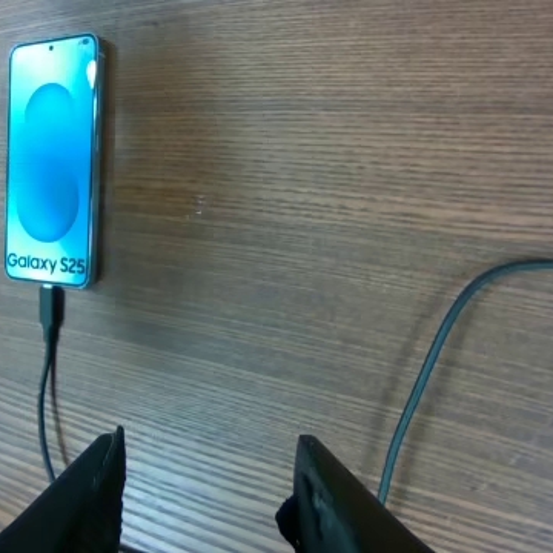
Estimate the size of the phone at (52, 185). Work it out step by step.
True size ≈ 14.5 cm
Edges: (50, 282), (57, 38)
Apparent size = √((57 − 50)² + (282 − 38)²) = 244 px
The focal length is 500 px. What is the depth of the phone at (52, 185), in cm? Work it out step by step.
Distance = focal length × true size / apparent size = 500 × 14.5 / 244 = 29.7 cm
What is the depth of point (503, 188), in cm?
20.8
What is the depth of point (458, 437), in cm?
22.0
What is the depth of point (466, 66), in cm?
21.2
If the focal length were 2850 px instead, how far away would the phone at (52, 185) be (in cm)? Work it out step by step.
Distance = focal length × true size / apparent size = 2850 × 14.5 / 244 = 169.4 cm
